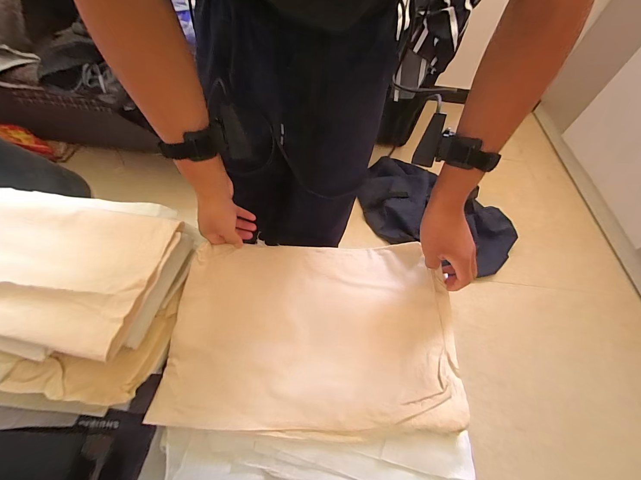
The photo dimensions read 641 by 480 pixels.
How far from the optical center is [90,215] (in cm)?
46.6

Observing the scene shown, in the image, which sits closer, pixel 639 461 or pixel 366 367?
pixel 366 367

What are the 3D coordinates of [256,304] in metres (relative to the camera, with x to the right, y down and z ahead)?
(-0.106, 0.106, 0.457)

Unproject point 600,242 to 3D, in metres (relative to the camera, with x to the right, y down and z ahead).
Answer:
(1.257, 0.011, 1.250)

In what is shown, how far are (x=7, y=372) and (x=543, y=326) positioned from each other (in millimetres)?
1466

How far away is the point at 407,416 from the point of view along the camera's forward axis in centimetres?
36.2

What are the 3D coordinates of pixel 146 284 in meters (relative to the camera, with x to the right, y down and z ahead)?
(-0.250, 0.064, 0.399)

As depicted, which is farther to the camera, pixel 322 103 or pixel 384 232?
pixel 384 232

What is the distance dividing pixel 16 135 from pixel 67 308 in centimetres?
131.6

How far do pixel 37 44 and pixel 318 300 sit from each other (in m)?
1.51

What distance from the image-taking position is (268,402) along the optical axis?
0.38 meters

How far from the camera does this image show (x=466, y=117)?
1.124 feet

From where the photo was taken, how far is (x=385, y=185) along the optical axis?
1.24 metres

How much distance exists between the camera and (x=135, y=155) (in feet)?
4.71

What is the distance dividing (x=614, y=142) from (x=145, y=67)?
181.2 cm

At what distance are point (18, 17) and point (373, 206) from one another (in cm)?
154.1

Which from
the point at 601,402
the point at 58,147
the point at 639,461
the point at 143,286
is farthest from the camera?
the point at 58,147

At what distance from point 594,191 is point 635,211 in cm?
19.6

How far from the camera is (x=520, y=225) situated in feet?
4.39

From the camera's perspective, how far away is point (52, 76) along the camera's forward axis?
105.4cm

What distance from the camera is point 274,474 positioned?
353 mm

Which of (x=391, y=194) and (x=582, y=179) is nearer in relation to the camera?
(x=391, y=194)

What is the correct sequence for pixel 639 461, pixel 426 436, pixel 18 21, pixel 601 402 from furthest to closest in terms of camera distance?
1. pixel 18 21
2. pixel 601 402
3. pixel 639 461
4. pixel 426 436
